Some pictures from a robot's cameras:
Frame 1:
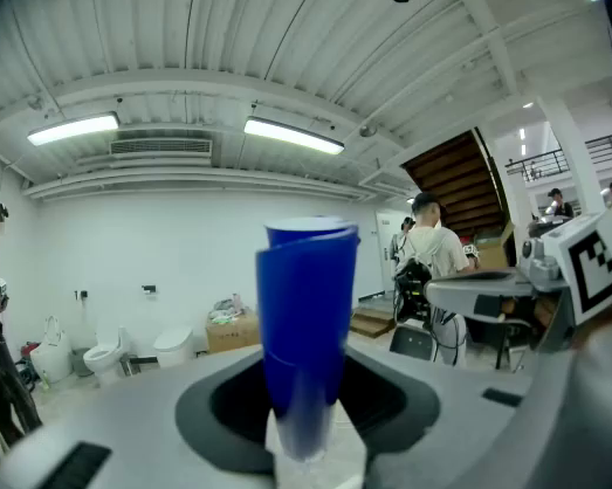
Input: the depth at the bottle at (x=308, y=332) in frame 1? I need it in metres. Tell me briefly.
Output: 0.06 m from the camera.
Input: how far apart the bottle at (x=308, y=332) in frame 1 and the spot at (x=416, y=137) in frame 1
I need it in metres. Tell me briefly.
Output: Roughly 3.19 m in a straight line.
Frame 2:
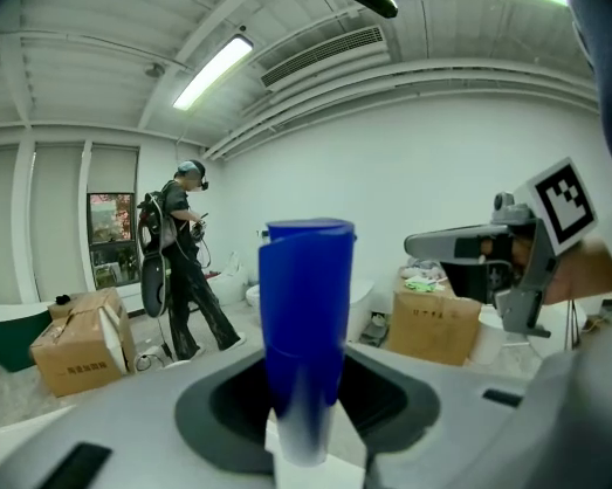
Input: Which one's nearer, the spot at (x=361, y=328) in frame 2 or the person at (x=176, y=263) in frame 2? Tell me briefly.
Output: Closer: the person at (x=176, y=263) in frame 2
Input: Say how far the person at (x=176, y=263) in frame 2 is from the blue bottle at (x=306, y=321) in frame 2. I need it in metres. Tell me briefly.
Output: roughly 1.41 m
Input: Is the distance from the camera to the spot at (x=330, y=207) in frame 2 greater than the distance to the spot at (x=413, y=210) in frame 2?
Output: Yes.
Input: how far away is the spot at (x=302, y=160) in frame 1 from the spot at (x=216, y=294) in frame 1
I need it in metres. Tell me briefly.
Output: About 2.46 m apart.
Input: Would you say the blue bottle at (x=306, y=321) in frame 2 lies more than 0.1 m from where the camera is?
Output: No.
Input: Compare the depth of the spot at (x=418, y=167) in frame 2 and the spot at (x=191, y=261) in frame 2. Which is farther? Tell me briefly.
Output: The spot at (x=418, y=167) in frame 2 sits farther back.
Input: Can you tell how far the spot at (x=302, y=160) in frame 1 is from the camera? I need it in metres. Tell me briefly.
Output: The spot at (x=302, y=160) in frame 1 sits about 2.79 m away.
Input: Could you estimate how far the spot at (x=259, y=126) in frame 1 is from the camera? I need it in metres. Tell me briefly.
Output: The spot at (x=259, y=126) in frame 1 sits about 1.52 m away.
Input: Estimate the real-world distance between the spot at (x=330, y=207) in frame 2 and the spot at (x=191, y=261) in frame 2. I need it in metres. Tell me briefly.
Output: Roughly 1.56 m in a straight line.
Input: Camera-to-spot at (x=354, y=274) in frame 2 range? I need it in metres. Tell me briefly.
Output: I'd say 1.97 m.
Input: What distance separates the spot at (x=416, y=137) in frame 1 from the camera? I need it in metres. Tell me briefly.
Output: 2.22 m, roughly.
